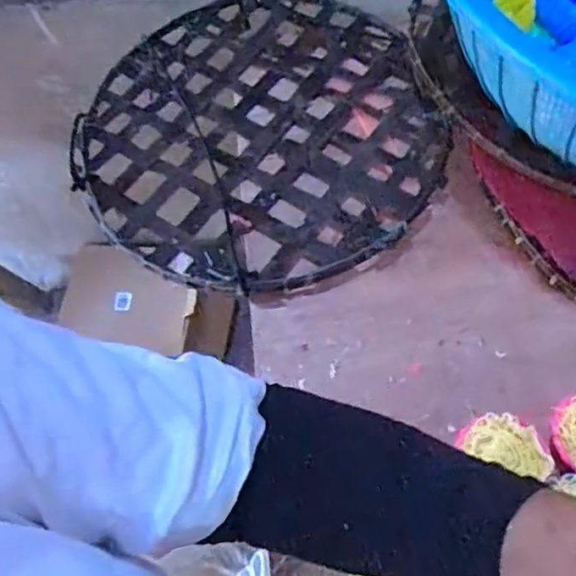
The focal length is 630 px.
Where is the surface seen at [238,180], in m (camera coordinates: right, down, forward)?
(-0.043, -0.096, 0.575)

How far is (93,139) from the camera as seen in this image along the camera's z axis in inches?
24.06

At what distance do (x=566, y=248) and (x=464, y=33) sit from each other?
19.2 centimetres

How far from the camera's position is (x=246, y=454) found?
0.318 m

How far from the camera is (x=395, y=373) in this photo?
1.571ft

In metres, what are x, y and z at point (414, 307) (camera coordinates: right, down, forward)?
(0.102, 0.016, 0.502)

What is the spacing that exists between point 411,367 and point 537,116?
20.5cm

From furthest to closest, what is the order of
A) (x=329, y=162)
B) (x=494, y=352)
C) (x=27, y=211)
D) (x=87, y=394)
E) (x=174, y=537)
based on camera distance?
(x=27, y=211) → (x=329, y=162) → (x=494, y=352) → (x=174, y=537) → (x=87, y=394)

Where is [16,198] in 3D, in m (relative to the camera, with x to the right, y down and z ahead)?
(-0.475, -0.158, 1.170)

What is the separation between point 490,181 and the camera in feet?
1.758

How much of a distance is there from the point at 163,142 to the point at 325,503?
0.395m

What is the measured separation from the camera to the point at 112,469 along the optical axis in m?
0.265

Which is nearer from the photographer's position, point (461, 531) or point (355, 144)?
point (461, 531)

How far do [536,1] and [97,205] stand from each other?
410mm

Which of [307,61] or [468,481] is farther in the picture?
[307,61]

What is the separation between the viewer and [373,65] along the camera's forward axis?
624 millimetres

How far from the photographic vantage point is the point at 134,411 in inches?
11.04

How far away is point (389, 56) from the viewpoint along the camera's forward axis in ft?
2.035

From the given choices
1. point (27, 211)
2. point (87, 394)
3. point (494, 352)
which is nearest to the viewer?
point (87, 394)

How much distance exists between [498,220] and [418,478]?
0.939 feet

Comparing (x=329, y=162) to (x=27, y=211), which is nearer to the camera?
(x=329, y=162)

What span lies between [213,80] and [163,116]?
6.2 centimetres

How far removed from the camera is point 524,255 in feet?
1.691
